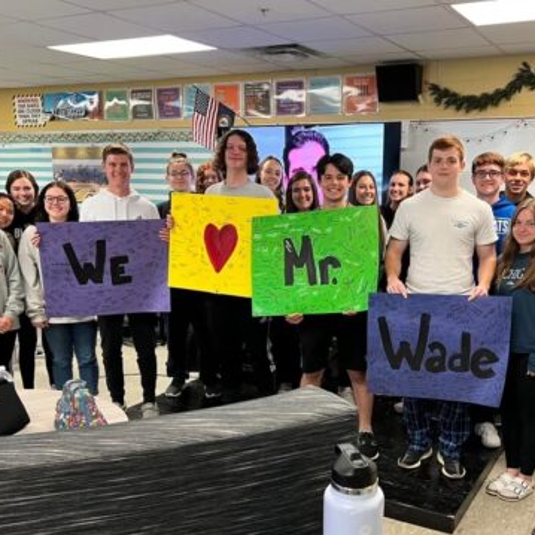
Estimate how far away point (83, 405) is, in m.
1.992
